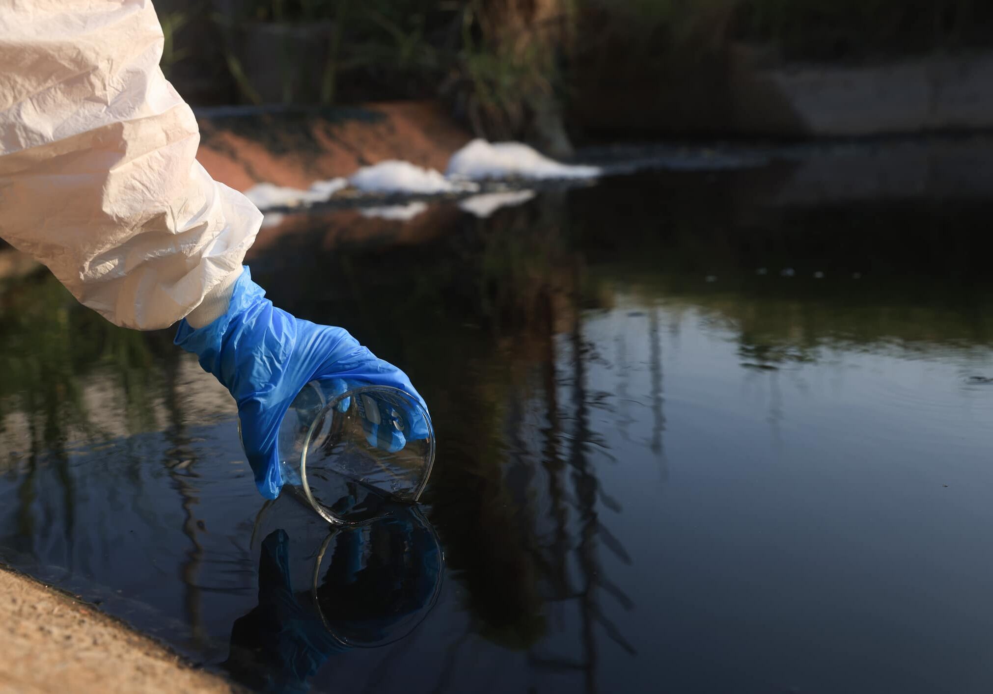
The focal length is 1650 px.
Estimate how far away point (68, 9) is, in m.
0.961
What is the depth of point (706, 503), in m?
1.068
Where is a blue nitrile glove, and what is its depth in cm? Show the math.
Position in the image: (284, 370)
Edges: (181, 323), (425, 436)
Span in the image = √((425 − 181)² + (436 − 323)²) = 269 px
True span ≈ 17.5 cm
Distance from the camera = focal length × true span / span in the image = 1650 × 17.5 / 269 = 107.3 cm
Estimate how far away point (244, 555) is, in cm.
102.7
